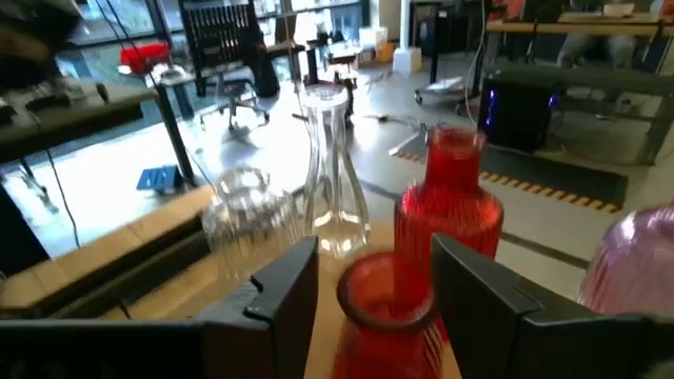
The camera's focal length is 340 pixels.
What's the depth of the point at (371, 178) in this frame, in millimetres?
2307 millimetres

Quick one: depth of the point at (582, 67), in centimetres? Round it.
235 centimetres

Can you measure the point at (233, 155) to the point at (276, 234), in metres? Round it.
2.73 metres

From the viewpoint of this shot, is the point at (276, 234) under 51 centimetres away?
Yes

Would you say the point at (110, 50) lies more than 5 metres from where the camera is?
No

